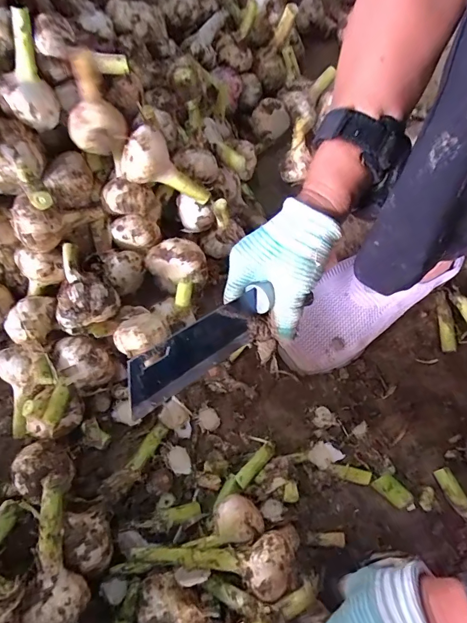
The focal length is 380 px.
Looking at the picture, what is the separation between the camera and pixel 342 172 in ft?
0.942

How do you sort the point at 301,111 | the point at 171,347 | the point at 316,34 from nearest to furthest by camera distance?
the point at 171,347
the point at 301,111
the point at 316,34

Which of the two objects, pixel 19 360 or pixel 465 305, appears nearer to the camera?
pixel 19 360

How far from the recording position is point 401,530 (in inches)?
13.92

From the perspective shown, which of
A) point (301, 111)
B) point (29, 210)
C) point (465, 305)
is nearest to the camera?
point (29, 210)

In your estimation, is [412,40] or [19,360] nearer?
[412,40]

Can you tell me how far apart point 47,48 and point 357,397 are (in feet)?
1.463

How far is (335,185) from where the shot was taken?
29.0 centimetres

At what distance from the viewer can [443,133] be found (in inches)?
8.07

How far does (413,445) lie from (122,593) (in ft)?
1.044

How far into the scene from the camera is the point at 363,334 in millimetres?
395

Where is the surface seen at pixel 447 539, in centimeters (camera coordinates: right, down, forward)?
(20.5, 21.9, 35.1)

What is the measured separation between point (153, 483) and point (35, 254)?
250 mm

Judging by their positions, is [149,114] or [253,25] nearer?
[149,114]

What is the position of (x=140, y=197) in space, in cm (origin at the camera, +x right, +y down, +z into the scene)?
(-9.1, -11.0, 38.5)

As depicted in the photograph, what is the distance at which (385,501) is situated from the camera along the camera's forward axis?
36.3 centimetres

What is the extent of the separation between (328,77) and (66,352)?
0.485 m

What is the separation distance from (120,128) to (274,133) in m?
0.246

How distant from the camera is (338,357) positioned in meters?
0.400

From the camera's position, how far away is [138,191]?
384 millimetres

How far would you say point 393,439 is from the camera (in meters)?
0.396

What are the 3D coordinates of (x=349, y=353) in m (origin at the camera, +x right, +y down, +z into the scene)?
(0.121, 0.045, 0.401)

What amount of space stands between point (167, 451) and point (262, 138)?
16.13 inches
